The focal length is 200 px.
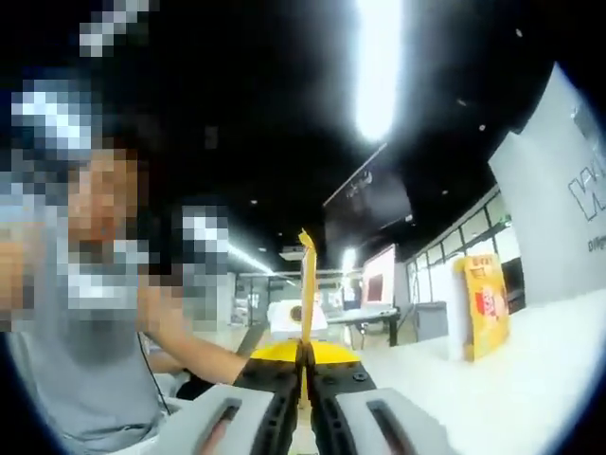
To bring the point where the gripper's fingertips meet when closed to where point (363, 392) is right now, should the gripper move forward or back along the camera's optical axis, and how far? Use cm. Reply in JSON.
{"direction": "back", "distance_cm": 7.1}

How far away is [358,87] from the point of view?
4.616 feet

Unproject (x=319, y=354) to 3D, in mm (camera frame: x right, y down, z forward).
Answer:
(7, 57, 93)

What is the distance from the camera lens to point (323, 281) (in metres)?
4.860

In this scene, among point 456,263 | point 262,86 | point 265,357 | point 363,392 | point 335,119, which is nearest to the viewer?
point 363,392

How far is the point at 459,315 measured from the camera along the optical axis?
0.327 metres

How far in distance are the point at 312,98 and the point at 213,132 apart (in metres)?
1.141

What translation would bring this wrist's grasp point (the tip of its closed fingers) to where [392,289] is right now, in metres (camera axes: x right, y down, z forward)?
(0.303, 0.109, 0.544)

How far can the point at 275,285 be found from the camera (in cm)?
499.1

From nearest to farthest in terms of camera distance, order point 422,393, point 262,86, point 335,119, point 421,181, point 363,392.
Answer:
point 363,392 < point 422,393 < point 262,86 < point 335,119 < point 421,181

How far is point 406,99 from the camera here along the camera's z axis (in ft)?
4.760

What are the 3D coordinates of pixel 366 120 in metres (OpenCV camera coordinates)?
(0.579, -1.197, 1.590)

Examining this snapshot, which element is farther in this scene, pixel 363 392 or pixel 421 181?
pixel 421 181

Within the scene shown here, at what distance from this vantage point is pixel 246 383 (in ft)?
0.211

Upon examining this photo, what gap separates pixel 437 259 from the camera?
412.3 centimetres

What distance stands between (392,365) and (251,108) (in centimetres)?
219.5

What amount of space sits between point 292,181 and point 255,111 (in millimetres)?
1151

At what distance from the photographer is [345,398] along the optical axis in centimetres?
5.5

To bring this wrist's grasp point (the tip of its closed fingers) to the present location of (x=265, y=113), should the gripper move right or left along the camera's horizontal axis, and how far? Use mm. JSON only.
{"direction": "left", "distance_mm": 434}

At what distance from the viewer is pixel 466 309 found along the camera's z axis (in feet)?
1.040

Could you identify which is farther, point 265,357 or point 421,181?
point 421,181

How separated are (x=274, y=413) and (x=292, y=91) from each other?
2.072 metres

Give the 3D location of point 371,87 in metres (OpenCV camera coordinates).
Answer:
(0.556, -1.352, 1.246)

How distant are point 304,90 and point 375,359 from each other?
2.050m

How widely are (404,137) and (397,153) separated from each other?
9.98 inches

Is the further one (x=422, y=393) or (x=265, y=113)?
(x=265, y=113)

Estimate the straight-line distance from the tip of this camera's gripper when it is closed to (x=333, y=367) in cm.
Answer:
4.7
